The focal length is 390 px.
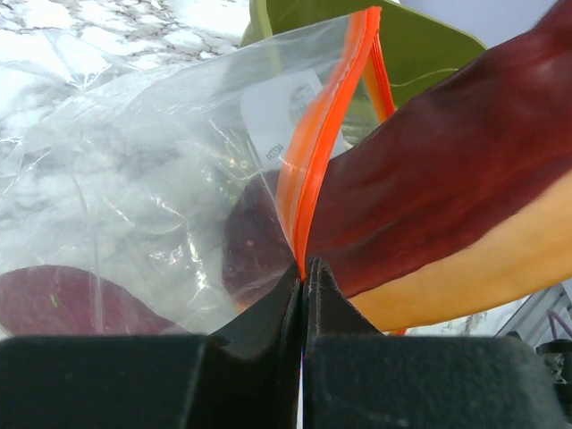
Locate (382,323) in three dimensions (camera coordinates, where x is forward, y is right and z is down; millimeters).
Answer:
(154, 40, 45)

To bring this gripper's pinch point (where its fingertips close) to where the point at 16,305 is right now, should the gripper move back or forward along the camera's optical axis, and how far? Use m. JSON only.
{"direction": "forward", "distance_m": 0.150}

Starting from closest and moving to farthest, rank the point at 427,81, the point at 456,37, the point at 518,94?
the point at 518,94, the point at 456,37, the point at 427,81

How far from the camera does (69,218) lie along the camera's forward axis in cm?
33.7

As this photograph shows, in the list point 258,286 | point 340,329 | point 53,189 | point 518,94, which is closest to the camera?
point 340,329

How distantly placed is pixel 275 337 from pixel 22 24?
0.420 m

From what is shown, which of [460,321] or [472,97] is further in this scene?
[460,321]

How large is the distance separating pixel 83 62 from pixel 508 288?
1.342 feet

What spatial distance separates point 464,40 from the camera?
18.36 inches

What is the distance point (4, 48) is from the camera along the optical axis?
35.5 cm

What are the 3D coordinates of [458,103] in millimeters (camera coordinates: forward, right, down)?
(123, 57, -37)

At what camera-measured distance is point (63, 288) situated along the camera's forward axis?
1.047 feet

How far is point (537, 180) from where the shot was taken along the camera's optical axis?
0.360ft

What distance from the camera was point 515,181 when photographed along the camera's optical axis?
113 mm

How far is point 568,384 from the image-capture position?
0.404 m

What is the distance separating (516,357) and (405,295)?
118 millimetres

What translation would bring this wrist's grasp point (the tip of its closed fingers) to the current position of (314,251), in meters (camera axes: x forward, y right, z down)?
(0.017, 0.004, -0.004)

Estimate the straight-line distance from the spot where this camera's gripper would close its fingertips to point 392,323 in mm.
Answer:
42

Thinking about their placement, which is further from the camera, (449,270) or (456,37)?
(456,37)

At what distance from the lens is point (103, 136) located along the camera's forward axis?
36.5 cm

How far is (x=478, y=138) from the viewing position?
4.67 inches

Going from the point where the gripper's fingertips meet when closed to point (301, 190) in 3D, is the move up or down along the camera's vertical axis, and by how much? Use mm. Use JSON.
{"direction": "up", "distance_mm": 28}

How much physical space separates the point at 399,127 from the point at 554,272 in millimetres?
73

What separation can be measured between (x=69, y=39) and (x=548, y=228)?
429 millimetres

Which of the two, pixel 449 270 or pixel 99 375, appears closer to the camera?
pixel 99 375

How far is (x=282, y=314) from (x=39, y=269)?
29.1cm

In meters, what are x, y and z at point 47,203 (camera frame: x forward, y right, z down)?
(0.334, -0.192, -0.009)
